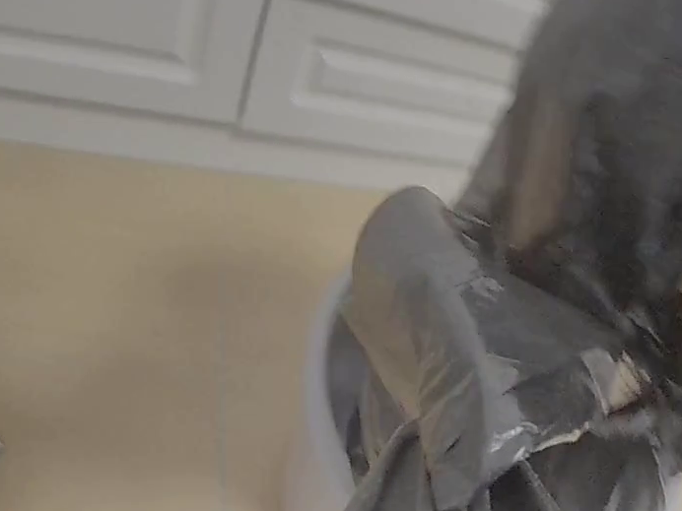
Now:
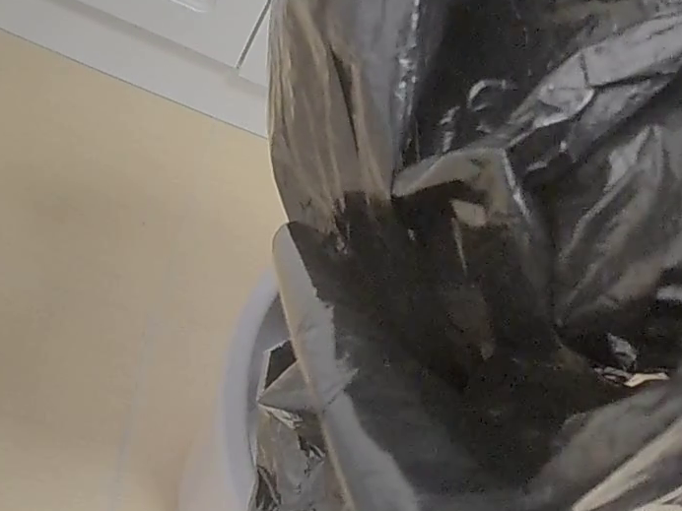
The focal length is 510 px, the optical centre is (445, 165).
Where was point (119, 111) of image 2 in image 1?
[141, 188]
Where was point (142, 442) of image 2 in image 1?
[240, 475]
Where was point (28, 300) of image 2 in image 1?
[108, 378]
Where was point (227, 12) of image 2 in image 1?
[216, 75]
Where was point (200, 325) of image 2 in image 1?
[264, 361]
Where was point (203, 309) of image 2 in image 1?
[263, 346]
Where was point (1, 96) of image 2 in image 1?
[31, 202]
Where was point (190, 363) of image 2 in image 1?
[264, 396]
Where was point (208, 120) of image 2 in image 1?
[222, 175]
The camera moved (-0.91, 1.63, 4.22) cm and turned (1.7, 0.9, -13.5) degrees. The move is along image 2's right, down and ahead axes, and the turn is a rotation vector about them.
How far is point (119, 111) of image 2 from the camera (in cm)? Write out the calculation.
Match in image 1: (141, 188)
Lens distortion: too large to triangulate
Depth ≈ 48.4 cm
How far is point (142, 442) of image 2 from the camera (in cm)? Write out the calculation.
Match in image 1: (240, 475)
Lens distortion: too large to triangulate
Depth ≈ 31.2 cm
